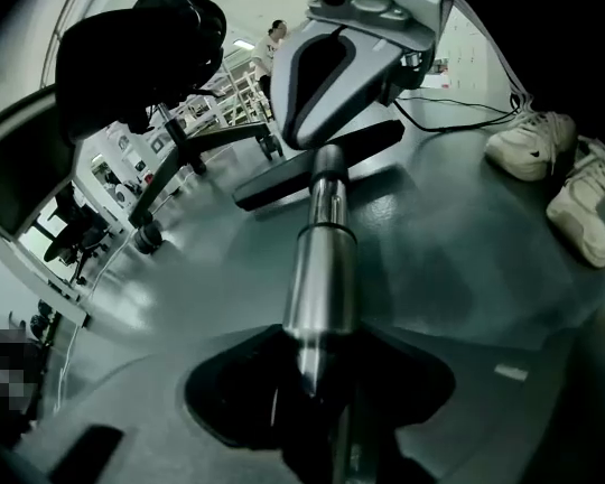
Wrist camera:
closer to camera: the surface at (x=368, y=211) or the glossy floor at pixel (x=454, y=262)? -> The glossy floor at pixel (x=454, y=262) is closer to the camera.
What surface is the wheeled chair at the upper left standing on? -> The wheeled chair is standing on the shiny grey-green floor.
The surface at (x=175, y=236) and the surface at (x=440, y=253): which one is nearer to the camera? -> The surface at (x=440, y=253) sits closer.
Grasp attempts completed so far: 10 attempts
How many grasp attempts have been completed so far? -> 10 attempts
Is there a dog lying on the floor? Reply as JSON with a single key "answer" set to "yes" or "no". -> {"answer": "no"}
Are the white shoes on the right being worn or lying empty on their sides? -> They appear to be worn, with their soles on the floor.
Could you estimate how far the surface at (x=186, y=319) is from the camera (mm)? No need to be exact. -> 175 millimetres from the camera.
